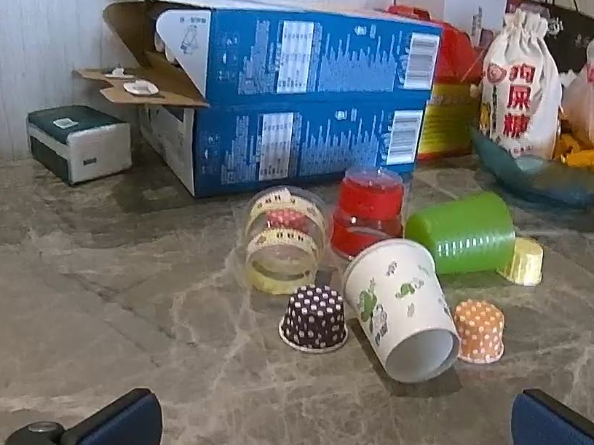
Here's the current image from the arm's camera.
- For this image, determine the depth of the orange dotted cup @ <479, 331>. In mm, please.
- The orange dotted cup @ <479, 331> sits about 376 millimetres away.
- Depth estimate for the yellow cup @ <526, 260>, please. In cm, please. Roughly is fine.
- Approximately 49 centimetres.
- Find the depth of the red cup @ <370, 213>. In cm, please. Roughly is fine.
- The camera is 47 centimetres from the red cup @ <370, 213>.
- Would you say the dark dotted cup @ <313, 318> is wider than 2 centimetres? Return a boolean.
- True
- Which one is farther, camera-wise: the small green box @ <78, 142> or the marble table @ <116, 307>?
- The small green box.
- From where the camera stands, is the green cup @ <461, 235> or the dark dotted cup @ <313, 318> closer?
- The dark dotted cup is nearer.
